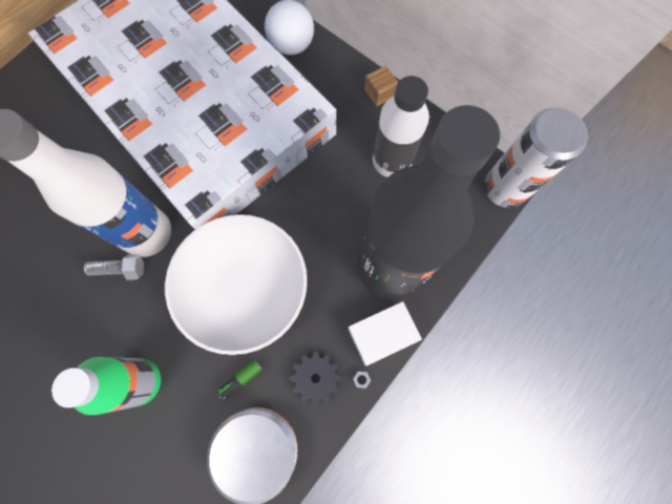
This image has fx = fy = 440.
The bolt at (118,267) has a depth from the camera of 48.3 cm.
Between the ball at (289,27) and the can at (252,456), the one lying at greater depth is the ball.
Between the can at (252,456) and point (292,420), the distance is 5.7 cm.
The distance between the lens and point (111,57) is 50.7 cm.
